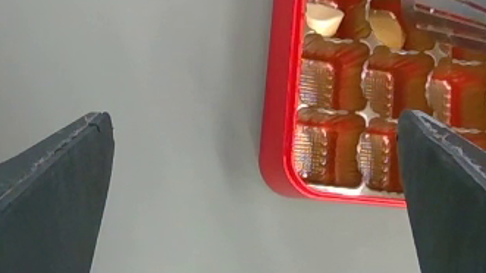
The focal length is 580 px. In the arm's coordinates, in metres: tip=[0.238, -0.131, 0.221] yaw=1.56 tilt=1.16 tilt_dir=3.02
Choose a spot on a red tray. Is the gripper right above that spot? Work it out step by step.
Red tray: at (338, 91)
Spot straight below the gripper: (173, 176)
Gap right in the image ≈ 0.103 m
Gap up in the image ≈ 0.055 m
Image right, in the arm's axes = (cos(yaw), sin(yaw)) = (cos(1.56), sin(1.56)) = (0.011, 1.000)
Image up, in the arm's axes = (-sin(yaw), cos(yaw)) = (-1.000, 0.011)
Move = gap right * image right + gap up * image up = 0.103 * (0.011, 1.000) + 0.055 * (-1.000, 0.011) = (-0.054, 0.104) m
Target = tip + move = (0.238, -0.131) + (-0.054, 0.104) = (0.184, -0.027) m
Distance to move = sqrt((-0.054)^2 + 0.104^2) = 0.117 m
Lined up (within 0.02 m)? 0.117 >= 0.02, so no
